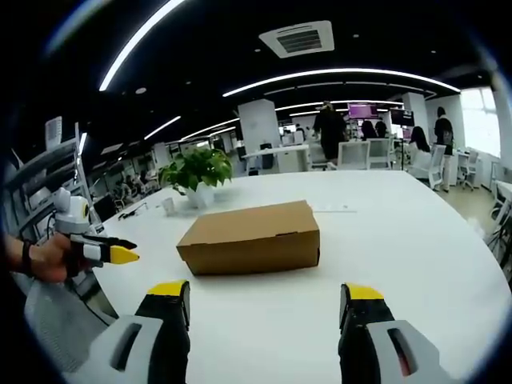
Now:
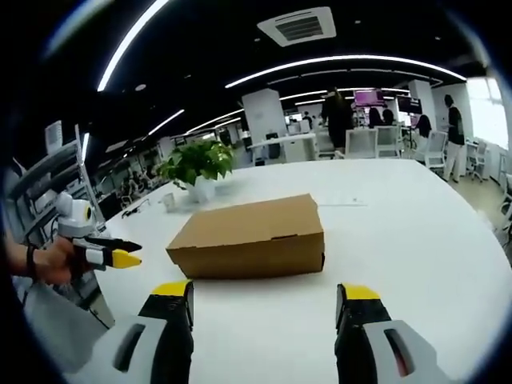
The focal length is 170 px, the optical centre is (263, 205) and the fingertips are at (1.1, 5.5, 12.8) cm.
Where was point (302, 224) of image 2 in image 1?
[300, 224]
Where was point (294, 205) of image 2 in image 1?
[290, 209]
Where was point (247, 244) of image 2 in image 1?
[252, 241]
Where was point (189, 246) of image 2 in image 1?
[200, 242]
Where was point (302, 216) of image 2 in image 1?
[299, 218]
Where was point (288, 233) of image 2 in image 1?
[289, 231]
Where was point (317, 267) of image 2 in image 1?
[313, 262]
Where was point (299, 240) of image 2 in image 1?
[299, 237]
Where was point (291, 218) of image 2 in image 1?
[289, 220]
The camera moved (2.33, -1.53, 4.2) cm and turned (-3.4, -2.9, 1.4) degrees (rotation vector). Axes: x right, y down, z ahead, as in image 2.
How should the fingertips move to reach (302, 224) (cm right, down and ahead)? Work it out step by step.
Same point in image 1: (300, 224)
Lens distortion: small
Corrected for the turn = (300, 224) rotated by (3.4, 2.9, -1.4) degrees = (309, 213)
Disparity in y = 213 - 224 = -11 px
Pixels from centre = 213 - 205 = 8 px
Depth = (focal length × move down - pixels from centre × move ahead) / disparity = (170 × (-1.53) - 8 × 4.2) / (-11) = (-260.1 - 33.6) / (-11) = -293.7 / (-11) = 26.7 cm
Right of the camera ≈ 6.3 cm
Down from the camera ≈ 3.1 cm
From the fingertips = (right, down, depth) - fingertips = (6.3, 3.1, 26.7) - (1.1, 5.5, 12.8) = (5.2, -2.4, 13.9) cm
Is that point where the fingertips would close? no
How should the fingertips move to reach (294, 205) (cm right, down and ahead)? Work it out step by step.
Same point in image 1: (290, 209)
Lens distortion: small
Corrected for the turn = (290, 209) rotated by (3.4, 2.9, -1.4) degrees = (299, 198)
Disparity in y = 198 - 205 = -7 px, too small to triangulate
Depth by eye ≈ 33.6 cm
Right of the camera = (x - centre x) × depth / focal length = (294 - 263) × 33.6 / 170 = 6.1 cm
Down from the camera = (y - centre y) × depth / focal length = (205 - 205) × 33.6 / 170 = 0.0 cm
From the fingertips = (right, down, depth) - fingertips = (6.1, 0.0, 33.6) - (1.1, 5.5, 12.8) = (5.0, -5.5, 20.8) cm
Is that point where the fingertips would close? no
